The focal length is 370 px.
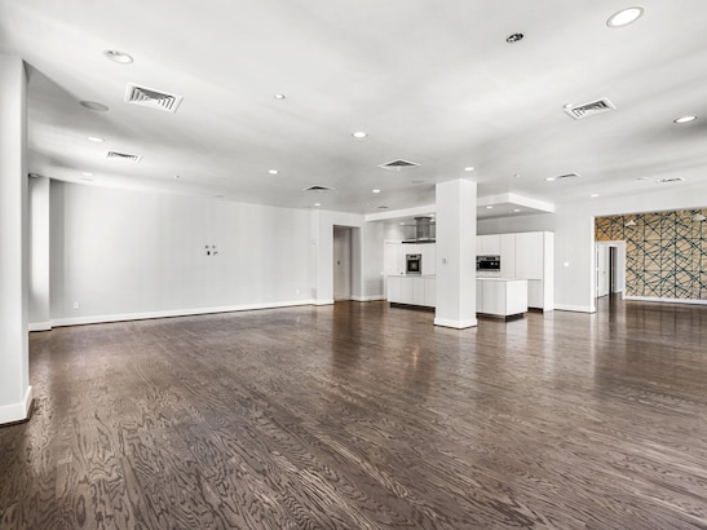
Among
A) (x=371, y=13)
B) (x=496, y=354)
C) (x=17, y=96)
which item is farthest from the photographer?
(x=496, y=354)

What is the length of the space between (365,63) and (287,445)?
2760mm

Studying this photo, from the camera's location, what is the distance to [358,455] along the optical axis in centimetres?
228

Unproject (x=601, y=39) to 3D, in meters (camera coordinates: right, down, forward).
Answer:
(1.65, -1.50, 2.43)

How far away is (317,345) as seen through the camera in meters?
5.40

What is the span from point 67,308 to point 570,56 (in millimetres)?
8575

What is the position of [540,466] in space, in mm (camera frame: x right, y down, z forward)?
(1096, 1173, 2138)

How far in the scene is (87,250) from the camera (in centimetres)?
727

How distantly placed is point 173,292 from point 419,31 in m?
7.71

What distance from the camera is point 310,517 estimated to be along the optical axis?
5.64ft

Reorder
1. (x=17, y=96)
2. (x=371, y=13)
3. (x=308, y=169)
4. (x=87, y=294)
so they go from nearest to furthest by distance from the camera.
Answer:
(x=371, y=13)
(x=17, y=96)
(x=308, y=169)
(x=87, y=294)

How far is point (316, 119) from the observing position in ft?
12.8

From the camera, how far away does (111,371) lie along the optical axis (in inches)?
165

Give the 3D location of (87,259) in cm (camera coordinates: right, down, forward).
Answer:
(-513, -11, 728)

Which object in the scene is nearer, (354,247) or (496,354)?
(496,354)

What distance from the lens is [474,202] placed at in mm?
6922

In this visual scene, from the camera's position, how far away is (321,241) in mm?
10455

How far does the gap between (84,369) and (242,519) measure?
11.9 feet

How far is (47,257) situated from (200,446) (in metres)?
6.13

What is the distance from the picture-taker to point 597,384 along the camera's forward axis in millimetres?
3586

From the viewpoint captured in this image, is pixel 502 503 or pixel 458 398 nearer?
pixel 502 503

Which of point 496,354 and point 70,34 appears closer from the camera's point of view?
point 70,34

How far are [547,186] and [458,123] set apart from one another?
428cm
